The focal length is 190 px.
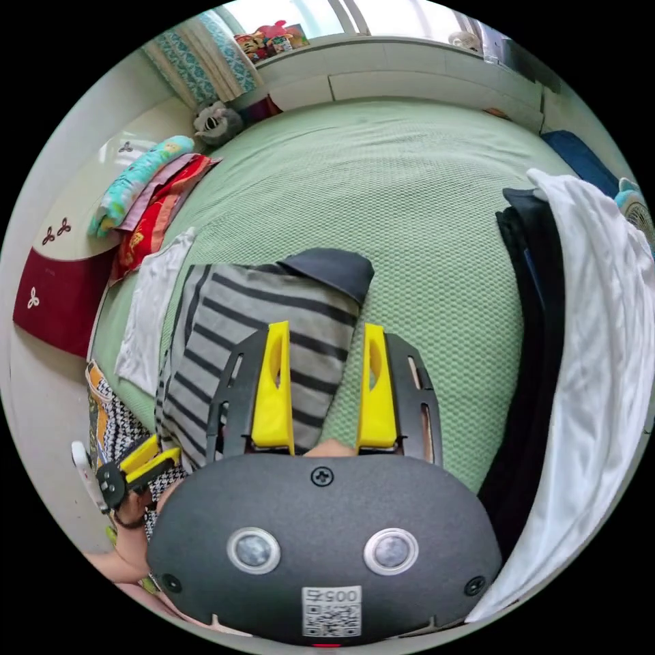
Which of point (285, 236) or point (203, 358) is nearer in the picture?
point (203, 358)

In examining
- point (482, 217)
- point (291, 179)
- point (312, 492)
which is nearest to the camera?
point (312, 492)

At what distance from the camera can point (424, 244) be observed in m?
0.20

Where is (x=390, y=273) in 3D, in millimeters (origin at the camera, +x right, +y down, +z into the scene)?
(67, -64, 197)

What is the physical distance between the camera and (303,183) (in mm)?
290

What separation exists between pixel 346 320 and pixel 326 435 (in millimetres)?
115

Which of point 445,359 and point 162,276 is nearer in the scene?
point 445,359

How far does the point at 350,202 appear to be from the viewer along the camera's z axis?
0.794 ft

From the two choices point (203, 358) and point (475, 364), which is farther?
point (203, 358)

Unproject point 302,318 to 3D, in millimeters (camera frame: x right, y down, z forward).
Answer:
(-26, -12, 184)

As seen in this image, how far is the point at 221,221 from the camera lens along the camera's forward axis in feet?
1.06

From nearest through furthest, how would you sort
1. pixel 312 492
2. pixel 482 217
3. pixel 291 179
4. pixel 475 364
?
pixel 312 492 < pixel 475 364 < pixel 482 217 < pixel 291 179

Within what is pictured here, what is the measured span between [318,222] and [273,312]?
0.489 ft

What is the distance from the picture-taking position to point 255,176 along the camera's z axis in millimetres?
361

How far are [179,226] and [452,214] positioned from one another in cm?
68.1

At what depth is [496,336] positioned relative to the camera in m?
0.15

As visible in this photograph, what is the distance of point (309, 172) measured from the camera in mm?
300

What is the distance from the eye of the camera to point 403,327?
17.8 cm

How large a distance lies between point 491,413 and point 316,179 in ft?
1.39

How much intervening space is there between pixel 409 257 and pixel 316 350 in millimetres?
144

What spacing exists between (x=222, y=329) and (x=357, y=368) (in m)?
0.16

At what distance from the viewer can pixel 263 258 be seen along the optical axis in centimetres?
25.4

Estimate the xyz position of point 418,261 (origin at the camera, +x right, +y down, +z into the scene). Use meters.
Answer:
(0.099, -0.078, 0.191)
